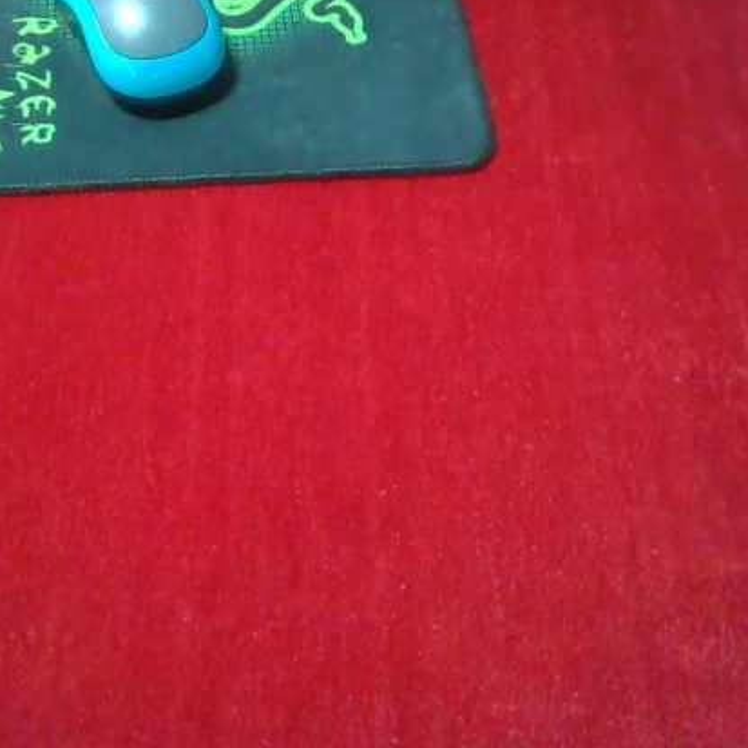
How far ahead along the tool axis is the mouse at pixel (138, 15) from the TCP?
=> About 34.1 centimeters
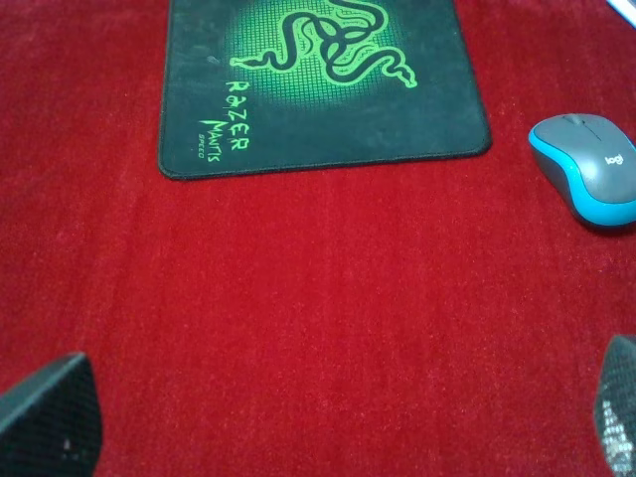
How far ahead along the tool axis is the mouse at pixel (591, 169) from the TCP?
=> About 26.6 centimeters
